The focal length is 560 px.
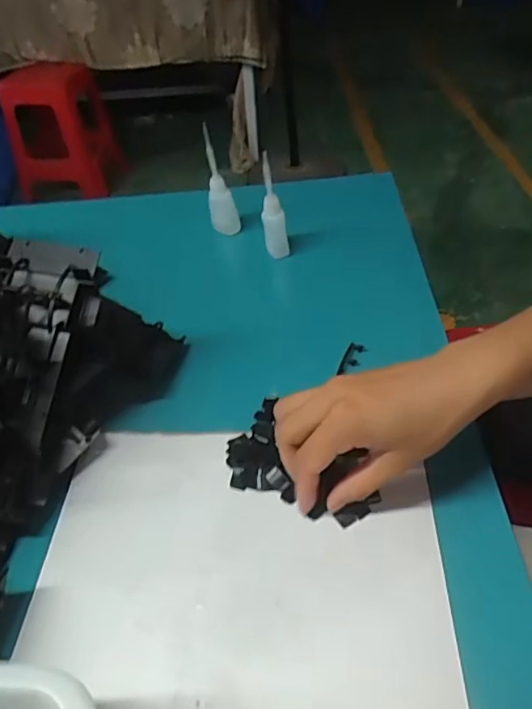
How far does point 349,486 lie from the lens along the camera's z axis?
0.345 m

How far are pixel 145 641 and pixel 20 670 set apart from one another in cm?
8.8

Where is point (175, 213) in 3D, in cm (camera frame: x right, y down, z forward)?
(-11.7, -18.2, 73.1)

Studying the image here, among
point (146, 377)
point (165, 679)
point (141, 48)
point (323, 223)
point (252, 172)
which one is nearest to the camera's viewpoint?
point (165, 679)

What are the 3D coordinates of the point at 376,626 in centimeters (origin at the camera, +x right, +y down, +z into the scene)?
(6.2, 15.3, 31.4)

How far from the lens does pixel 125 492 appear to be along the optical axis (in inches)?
16.25

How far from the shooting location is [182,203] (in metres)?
0.730

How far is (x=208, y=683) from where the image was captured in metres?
0.307

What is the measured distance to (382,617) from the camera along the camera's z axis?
0.318m

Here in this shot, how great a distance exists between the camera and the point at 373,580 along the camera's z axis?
33.4cm

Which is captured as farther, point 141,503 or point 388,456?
point 141,503

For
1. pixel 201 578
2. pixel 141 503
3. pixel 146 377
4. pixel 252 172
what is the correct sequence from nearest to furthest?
pixel 201 578
pixel 141 503
pixel 146 377
pixel 252 172

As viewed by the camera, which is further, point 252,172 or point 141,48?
point 252,172

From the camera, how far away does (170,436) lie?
17.12 inches

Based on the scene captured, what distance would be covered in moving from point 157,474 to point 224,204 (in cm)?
33.0

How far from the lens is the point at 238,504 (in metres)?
0.388

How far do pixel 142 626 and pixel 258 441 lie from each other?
143 mm

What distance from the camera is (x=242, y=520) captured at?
0.381 m

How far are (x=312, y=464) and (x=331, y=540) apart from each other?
56 mm

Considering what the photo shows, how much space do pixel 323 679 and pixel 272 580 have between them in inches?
2.56

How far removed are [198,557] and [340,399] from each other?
0.475 ft

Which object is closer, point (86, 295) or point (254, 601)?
point (254, 601)

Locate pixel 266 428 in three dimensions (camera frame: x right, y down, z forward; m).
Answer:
(0.000, 0.056, 0.428)
